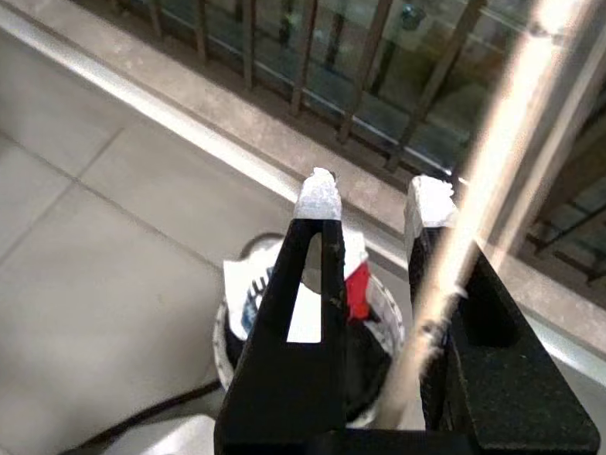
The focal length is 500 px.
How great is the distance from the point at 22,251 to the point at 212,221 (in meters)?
0.491

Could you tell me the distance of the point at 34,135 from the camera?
4.813ft

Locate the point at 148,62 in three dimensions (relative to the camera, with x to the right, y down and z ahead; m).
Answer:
(-0.382, -0.409, 1.248)

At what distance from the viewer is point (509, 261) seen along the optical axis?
43.94 inches

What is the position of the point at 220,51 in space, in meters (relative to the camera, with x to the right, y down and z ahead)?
(-0.193, -0.415, 1.181)

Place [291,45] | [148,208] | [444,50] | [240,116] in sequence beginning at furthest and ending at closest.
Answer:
[148,208] > [240,116] > [291,45] > [444,50]

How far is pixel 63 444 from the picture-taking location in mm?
1192

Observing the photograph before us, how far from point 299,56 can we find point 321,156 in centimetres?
26.5

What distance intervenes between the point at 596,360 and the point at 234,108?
107.5cm

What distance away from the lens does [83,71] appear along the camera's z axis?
4.725ft

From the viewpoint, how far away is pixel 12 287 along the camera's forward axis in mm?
1313

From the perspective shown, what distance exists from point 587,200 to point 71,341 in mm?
1210

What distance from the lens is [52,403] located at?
122.4cm

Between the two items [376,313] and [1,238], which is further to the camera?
[1,238]

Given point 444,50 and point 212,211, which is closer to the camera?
point 444,50

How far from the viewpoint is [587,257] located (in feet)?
3.456

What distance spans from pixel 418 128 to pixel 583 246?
43.5 centimetres

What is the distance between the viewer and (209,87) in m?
1.232

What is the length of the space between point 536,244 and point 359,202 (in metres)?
0.406

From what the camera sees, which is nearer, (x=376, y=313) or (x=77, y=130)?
(x=376, y=313)

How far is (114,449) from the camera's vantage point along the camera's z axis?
982mm

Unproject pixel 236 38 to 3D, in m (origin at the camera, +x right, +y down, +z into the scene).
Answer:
(-0.146, -0.420, 1.109)

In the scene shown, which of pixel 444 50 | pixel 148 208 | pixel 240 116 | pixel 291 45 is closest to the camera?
pixel 444 50
